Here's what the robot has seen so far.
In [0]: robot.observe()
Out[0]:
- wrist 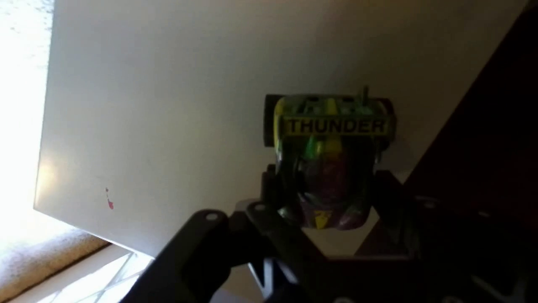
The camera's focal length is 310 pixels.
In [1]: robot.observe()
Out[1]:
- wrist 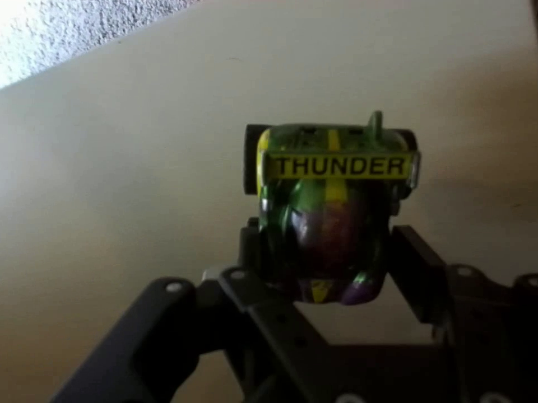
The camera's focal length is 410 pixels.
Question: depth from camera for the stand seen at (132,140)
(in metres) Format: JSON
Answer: {"answer_m": 0.251}

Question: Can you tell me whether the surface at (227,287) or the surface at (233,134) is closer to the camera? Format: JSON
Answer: {"answer": "surface at (227,287)"}

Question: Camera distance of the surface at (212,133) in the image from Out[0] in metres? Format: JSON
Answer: {"answer_m": 0.220}

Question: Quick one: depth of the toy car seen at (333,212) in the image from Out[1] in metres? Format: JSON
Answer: {"answer_m": 0.134}

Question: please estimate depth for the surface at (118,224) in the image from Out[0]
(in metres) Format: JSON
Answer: {"answer_m": 0.263}

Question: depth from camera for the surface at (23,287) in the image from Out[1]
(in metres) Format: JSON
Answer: {"answer_m": 0.285}

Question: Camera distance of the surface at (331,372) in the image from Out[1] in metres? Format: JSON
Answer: {"answer_m": 0.077}

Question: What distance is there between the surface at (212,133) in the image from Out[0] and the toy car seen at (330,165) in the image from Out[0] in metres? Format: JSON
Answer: {"answer_m": 0.104}

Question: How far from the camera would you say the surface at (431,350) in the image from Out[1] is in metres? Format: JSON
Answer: {"answer_m": 0.096}

